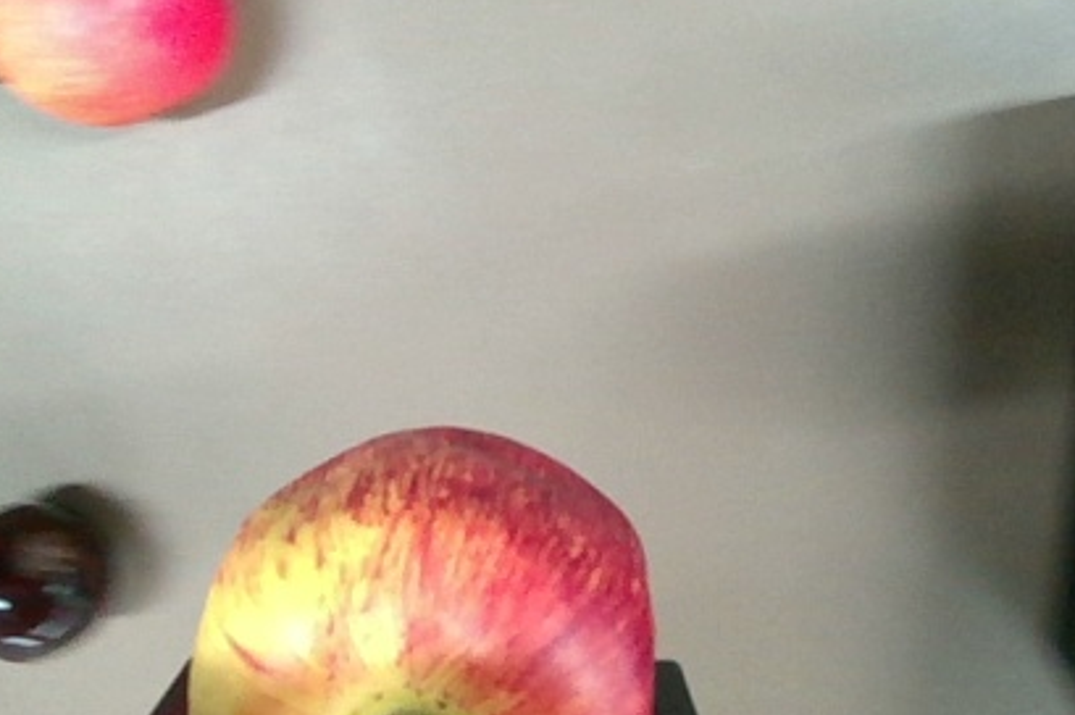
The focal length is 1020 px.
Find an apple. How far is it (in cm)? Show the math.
Location: (424, 668)
Edges: (190, 699), (650, 699)
Size in the image = 650 − 190 = 460 px
True size ≈ 5.9 cm
Distance = focal length × true size ÷ size in the image = 1020 × 5.9 ÷ 460 = 13.1 cm
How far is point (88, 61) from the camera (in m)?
0.313
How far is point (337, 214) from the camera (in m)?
0.381
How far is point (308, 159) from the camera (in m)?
0.377
